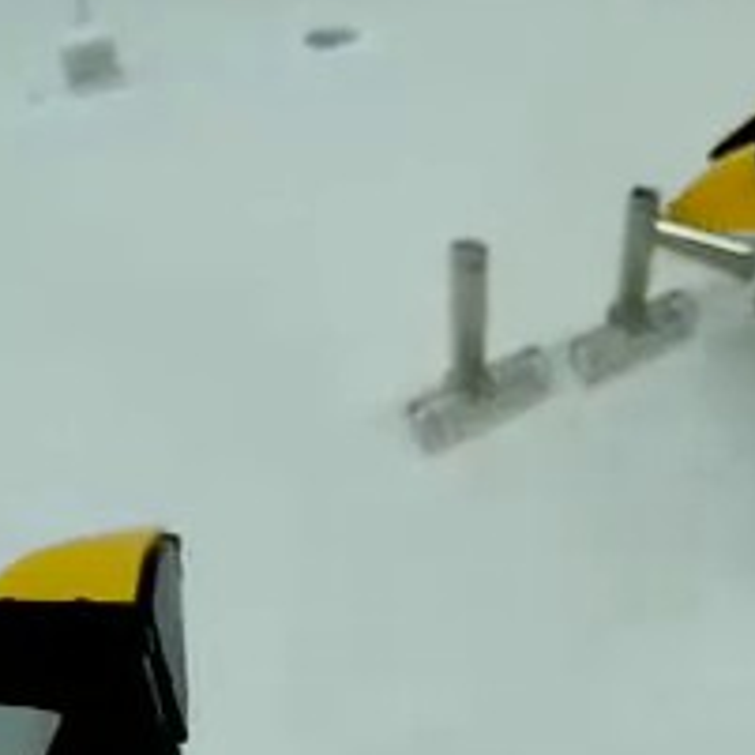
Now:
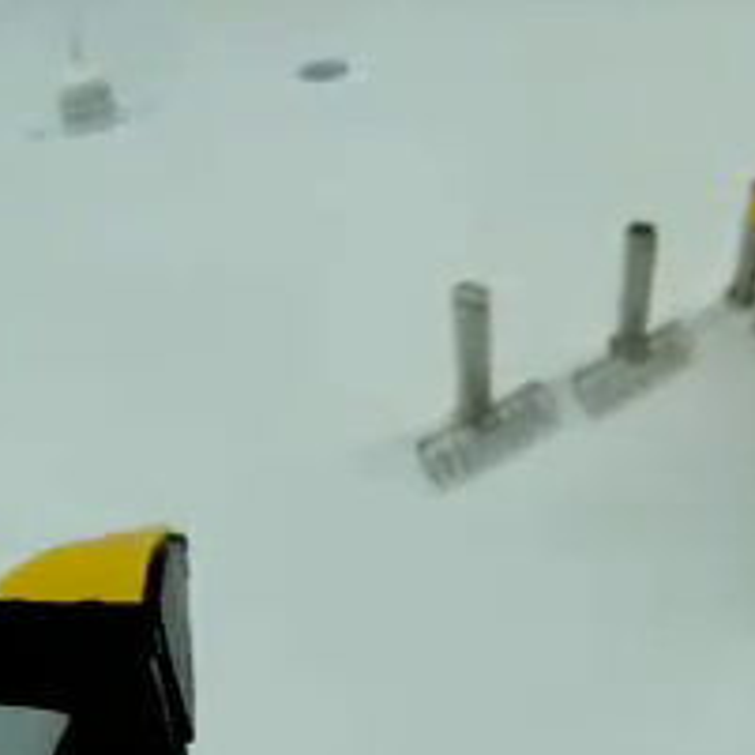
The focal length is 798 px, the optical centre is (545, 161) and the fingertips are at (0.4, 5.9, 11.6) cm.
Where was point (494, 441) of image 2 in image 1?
[487, 406]
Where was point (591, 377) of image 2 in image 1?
[588, 345]
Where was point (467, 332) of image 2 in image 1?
[463, 292]
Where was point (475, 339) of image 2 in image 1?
[471, 300]
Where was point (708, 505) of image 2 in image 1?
[705, 479]
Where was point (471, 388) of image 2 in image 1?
[465, 350]
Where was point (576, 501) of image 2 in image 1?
[571, 473]
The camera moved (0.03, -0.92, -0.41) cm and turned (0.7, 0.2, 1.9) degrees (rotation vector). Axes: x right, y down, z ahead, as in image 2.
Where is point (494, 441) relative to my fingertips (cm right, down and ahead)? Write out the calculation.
Match in image 1: (487, 406)
Lens distortion: too large to triangulate
Depth ~ 26.7 cm
Right of the camera ~ -1.8 cm
Down from the camera ~ 9.8 cm
Offset = (right, down, depth) - fingertips = (-1.8, 9.8, 26.7) - (0.4, 5.9, 11.6) = (-2.2, 3.9, 15.1) cm
Is that point where the fingertips would close? no
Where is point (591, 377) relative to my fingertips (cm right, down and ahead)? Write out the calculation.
Match in image 1: (588, 345)
Lens distortion: too large to triangulate
Depth ~ 29.8 cm
Right of the camera ~ 1.8 cm
Down from the camera ~ 8.3 cm
Offset = (right, down, depth) - fingertips = (1.8, 8.3, 29.8) - (0.4, 5.9, 11.6) = (1.4, 2.4, 18.2) cm
Is that point where the fingertips would close? no
